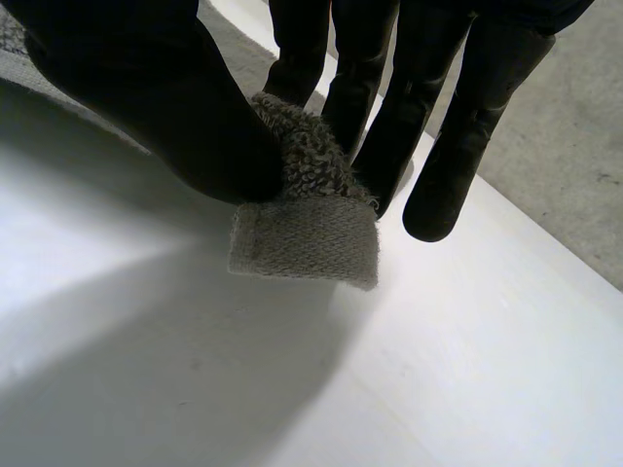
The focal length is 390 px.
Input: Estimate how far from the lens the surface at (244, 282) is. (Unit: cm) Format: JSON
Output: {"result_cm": 17.4}
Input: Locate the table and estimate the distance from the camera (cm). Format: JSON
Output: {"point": [147, 390], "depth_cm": 12.0}
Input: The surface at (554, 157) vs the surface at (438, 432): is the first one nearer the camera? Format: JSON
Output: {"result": false}
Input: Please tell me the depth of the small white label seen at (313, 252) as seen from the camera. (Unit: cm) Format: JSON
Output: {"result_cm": null}
